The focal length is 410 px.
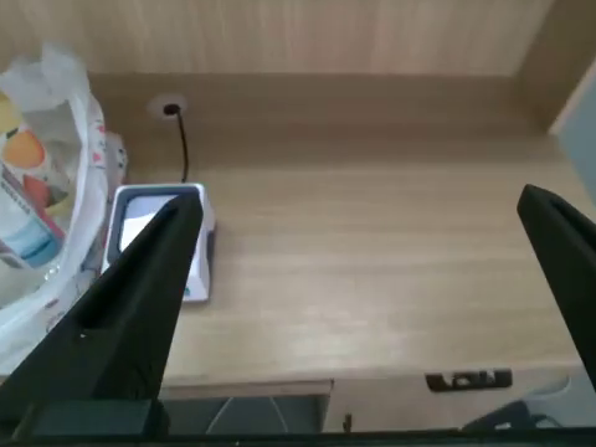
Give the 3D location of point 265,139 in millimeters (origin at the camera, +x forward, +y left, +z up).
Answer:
(573, 45, 118)

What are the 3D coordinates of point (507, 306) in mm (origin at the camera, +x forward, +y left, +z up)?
(434, -232, -91)

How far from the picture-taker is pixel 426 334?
41.7cm

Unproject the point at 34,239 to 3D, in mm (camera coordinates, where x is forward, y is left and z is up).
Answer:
(424, 263, -15)

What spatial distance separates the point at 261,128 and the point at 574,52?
1.523 ft

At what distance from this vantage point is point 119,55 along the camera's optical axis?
0.667 metres

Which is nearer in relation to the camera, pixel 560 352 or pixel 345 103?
pixel 560 352

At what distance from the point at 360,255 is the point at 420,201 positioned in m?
0.114

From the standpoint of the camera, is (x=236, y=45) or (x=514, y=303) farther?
(x=236, y=45)

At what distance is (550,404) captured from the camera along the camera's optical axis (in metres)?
1.071

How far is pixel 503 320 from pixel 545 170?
0.251 metres

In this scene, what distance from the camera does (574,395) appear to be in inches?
42.65

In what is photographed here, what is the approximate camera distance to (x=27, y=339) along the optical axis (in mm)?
407

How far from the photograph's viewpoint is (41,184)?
495mm

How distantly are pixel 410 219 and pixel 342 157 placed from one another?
129 millimetres

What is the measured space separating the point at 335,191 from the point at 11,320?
1.179ft

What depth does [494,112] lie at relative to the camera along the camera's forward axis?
61.2 cm

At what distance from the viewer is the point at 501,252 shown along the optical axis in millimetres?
472

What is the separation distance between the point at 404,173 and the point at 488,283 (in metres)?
0.179

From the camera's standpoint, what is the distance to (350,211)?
1.645 ft

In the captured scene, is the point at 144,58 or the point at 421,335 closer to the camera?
the point at 421,335
